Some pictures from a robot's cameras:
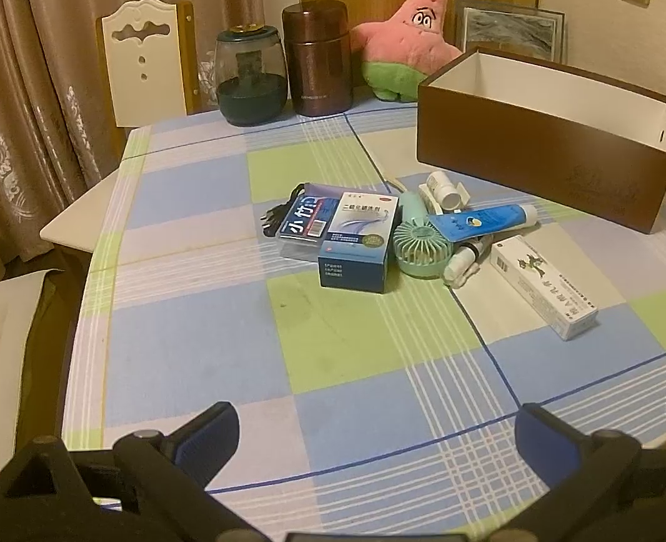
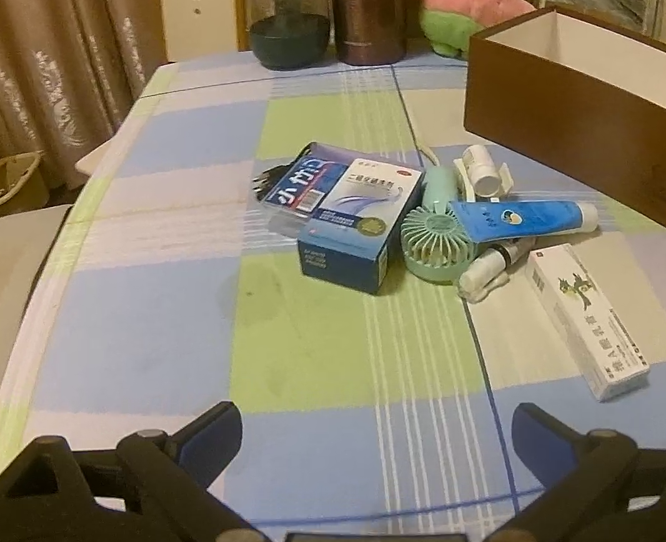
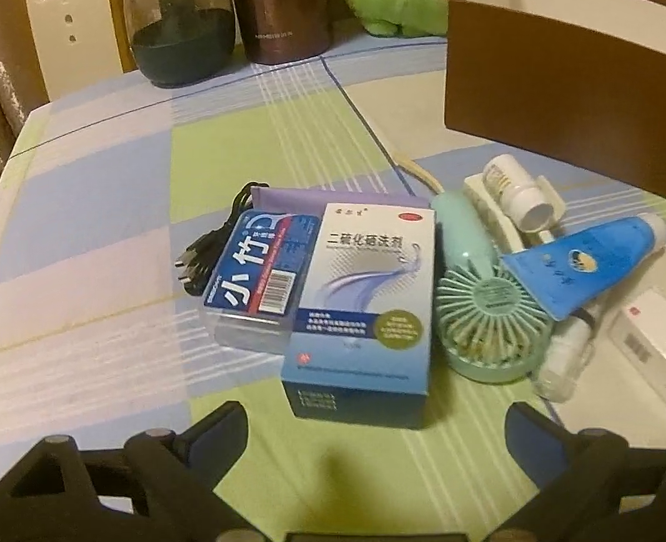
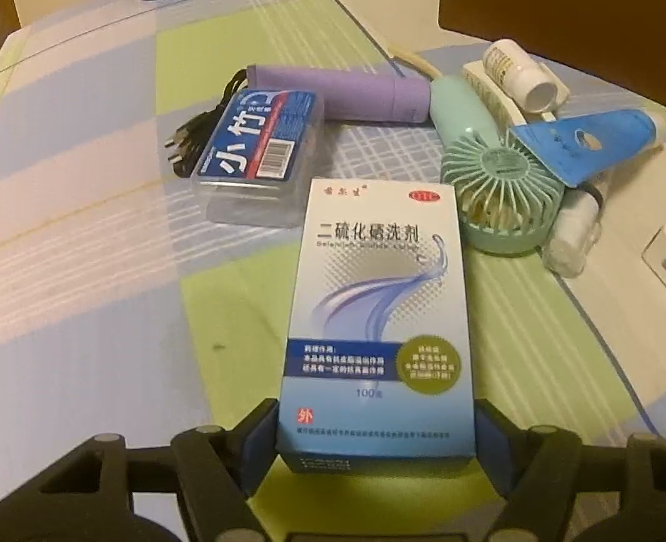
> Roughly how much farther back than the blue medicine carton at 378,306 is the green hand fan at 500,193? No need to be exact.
45 mm
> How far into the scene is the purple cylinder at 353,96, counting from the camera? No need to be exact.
265 mm
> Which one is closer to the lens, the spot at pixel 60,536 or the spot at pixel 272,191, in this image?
the spot at pixel 60,536
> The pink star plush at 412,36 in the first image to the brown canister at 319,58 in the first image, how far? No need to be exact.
162 mm
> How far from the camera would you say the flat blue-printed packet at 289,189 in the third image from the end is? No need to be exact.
405 mm
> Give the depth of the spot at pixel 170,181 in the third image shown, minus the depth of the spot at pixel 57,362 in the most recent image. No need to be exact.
167 mm
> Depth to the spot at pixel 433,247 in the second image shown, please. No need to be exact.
344 mm
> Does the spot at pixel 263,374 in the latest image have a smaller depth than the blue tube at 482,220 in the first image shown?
yep
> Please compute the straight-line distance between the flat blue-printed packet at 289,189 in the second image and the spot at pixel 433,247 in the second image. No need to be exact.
139 mm
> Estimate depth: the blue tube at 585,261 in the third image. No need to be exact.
233 mm
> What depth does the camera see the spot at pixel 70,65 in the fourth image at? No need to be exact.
367 mm
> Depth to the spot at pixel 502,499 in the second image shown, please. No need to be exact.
240 mm
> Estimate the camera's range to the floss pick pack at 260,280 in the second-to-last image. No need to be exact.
247 mm
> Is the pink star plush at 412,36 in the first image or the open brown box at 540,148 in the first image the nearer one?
the open brown box
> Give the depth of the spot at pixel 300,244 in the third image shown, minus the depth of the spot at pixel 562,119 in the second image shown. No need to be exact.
-141 mm
